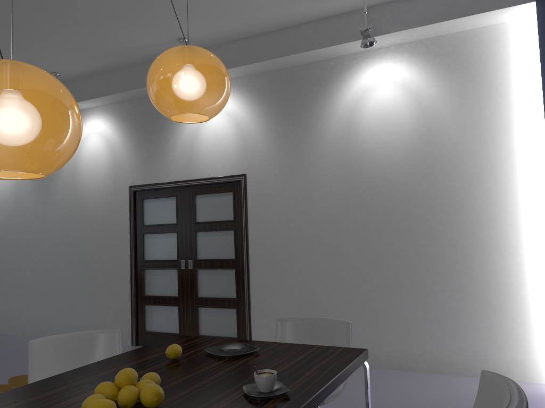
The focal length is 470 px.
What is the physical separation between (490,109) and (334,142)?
150 cm

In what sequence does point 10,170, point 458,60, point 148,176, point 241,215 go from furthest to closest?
point 148,176
point 241,215
point 458,60
point 10,170

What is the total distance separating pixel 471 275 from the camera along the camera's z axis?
431 centimetres

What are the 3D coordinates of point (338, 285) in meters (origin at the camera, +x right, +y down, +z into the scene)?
(0.68, 0.84, 4.86)

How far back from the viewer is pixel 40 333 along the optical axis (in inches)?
268

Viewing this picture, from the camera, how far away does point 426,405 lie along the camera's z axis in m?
3.62

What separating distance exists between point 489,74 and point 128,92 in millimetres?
4111

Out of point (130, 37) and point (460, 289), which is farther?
point (130, 37)

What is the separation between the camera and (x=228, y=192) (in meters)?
5.52

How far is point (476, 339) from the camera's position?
168 inches

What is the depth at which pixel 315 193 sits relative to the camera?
502 cm

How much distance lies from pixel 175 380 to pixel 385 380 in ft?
9.60

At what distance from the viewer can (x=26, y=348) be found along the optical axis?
6123mm

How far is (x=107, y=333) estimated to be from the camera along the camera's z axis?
2871 millimetres

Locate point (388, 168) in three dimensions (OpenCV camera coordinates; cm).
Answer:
(115, -35, 468)

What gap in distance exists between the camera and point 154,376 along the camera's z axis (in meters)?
1.73

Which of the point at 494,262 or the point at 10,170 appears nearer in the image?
the point at 10,170

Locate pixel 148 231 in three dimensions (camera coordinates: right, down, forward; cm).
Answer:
(-158, 36, 603)

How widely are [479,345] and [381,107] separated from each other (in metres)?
2.43

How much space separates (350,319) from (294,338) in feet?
6.19

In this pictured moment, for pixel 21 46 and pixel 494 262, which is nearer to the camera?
pixel 494 262

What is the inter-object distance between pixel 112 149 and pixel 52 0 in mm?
2409

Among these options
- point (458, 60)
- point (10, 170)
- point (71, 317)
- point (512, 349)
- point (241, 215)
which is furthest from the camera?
point (71, 317)
